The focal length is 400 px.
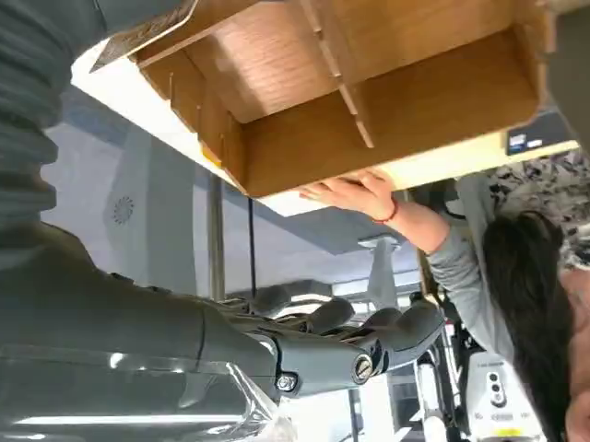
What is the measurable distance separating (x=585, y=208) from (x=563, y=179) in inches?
2.61

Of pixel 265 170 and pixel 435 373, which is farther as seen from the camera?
pixel 435 373

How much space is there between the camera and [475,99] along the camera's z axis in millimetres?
231

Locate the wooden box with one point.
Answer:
[363,100]

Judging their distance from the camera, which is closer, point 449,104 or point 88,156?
point 449,104

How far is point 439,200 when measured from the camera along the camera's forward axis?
6.075ft

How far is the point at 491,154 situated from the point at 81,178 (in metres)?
1.934

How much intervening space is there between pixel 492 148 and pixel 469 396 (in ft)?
4.620

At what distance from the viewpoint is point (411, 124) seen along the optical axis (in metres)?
0.245

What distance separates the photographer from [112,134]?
1.681 m

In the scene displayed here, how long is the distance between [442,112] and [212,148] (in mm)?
148

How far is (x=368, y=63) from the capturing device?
258 mm

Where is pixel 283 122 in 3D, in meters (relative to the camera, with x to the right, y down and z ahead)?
(-0.008, -0.072, 0.292)

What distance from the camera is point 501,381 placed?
1.543m

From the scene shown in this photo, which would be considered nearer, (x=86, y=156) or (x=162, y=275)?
(x=162, y=275)

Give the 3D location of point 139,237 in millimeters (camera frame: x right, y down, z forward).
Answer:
(-437, 46, 1158)

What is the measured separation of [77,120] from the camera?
61.93 inches

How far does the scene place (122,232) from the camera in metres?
1.201
